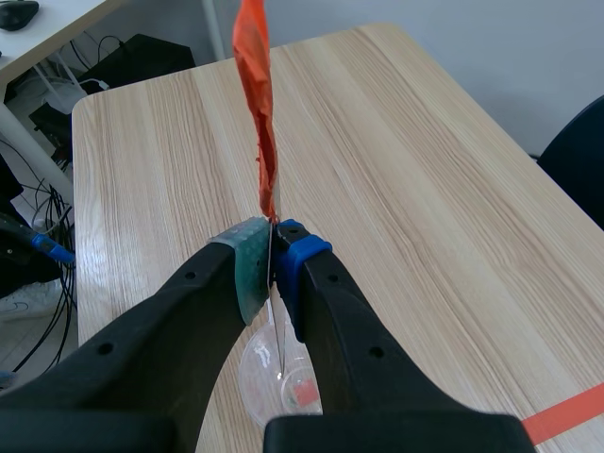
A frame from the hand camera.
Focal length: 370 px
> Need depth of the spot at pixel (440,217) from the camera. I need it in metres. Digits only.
0.455
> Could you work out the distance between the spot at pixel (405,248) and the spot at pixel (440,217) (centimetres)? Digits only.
6.5
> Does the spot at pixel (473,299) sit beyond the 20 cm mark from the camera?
Yes
